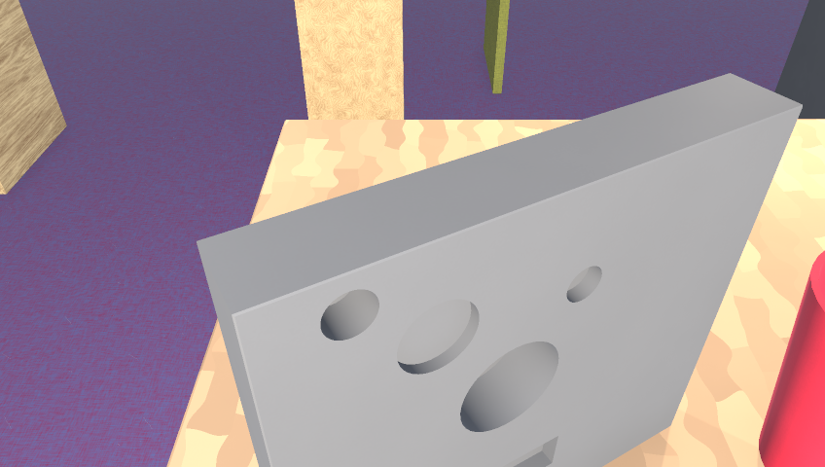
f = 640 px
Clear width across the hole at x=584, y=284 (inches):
0.6 in
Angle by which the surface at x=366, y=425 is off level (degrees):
90 deg
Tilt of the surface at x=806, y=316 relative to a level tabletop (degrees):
83 deg
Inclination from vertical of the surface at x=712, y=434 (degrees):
90 deg
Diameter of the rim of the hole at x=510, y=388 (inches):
1.7 in
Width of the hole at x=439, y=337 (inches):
1.1 in
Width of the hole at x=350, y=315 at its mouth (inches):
0.6 in
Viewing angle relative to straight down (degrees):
52 deg
